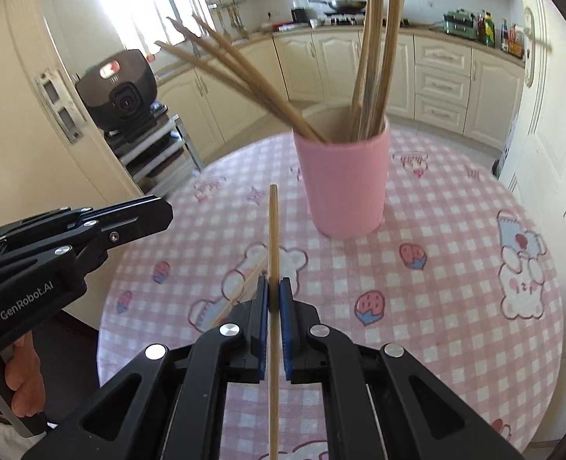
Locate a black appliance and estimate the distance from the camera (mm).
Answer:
(122, 89), 550 mm

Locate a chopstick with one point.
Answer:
(273, 224)

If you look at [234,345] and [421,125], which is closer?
[234,345]

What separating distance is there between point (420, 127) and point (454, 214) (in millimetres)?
1673

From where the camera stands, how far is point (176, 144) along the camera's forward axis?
0.824 meters

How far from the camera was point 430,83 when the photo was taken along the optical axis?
1.162m

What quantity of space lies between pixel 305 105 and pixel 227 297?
2200mm

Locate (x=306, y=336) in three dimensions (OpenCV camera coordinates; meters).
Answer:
(0.009, 0.038, 0.079)

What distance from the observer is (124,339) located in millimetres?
205

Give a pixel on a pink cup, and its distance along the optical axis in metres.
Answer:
(344, 182), 0.176 metres

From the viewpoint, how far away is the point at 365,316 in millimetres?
180

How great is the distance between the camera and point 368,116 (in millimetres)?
131

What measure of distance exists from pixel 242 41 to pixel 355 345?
211.8 cm

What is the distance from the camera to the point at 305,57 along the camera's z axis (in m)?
1.603

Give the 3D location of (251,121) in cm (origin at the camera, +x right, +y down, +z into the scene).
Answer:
(-26.2, -91.9, 186.5)

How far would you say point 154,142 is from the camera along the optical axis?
0.782m

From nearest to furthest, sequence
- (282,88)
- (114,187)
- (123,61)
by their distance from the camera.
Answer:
1. (114,187)
2. (123,61)
3. (282,88)

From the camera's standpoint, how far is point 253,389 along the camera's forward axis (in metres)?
0.159

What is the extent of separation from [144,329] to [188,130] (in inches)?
60.79

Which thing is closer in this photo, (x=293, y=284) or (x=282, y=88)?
(x=293, y=284)
